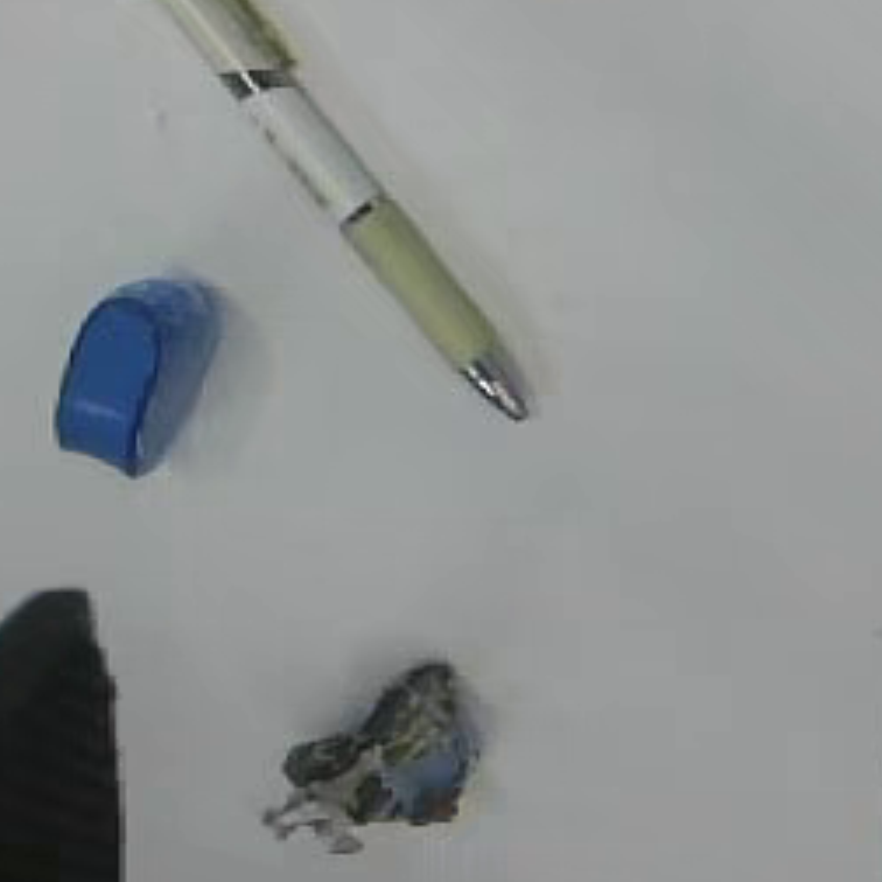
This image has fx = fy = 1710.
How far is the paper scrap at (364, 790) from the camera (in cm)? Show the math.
Physical span ≈ 4.2 cm
Opposite edges: (299, 835), (469, 718)
Apparent span = √((469 − 299)² + (835 − 718)²) = 206 px
Depth = focal length × physical span / apparent span = 1710 × 4.2 / 206 = 34.9 cm
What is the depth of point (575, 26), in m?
0.359
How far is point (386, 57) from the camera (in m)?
0.365
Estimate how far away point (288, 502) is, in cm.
37.0
